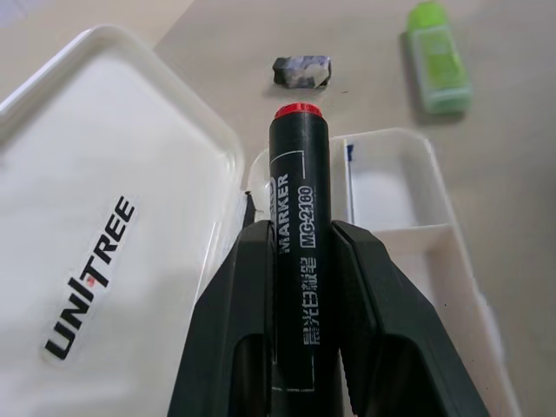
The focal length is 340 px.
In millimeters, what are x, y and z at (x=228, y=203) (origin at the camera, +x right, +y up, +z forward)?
(-26, 3, 180)

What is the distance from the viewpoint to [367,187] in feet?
0.604

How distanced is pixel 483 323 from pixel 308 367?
0.082m

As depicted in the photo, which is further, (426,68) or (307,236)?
(426,68)

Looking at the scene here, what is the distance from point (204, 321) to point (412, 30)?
0.259m

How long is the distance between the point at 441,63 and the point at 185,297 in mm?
200

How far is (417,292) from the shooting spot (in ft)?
0.219

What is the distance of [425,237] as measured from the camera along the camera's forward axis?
0.476 feet

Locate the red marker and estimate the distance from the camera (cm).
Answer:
[296, 216], 8.8 cm

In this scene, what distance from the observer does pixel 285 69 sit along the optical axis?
0.809ft

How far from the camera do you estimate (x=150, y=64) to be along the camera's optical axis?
0.511 feet

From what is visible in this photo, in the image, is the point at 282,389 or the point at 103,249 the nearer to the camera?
the point at 282,389

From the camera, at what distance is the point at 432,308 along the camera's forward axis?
6.4 cm

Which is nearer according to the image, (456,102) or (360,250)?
(360,250)

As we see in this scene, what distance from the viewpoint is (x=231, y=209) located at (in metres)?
0.180

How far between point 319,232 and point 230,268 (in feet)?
0.085

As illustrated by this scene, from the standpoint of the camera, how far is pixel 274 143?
10.1cm

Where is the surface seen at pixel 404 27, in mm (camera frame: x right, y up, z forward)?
(102, 147, 273)
